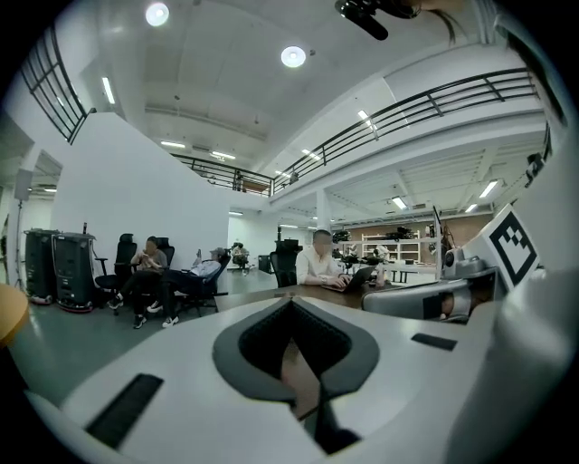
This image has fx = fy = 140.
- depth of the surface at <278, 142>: 481 cm.
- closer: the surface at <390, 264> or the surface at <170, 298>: The surface at <170, 298>.
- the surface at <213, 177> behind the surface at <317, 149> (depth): 67 cm.
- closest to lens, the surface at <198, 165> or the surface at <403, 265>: The surface at <403, 265>.
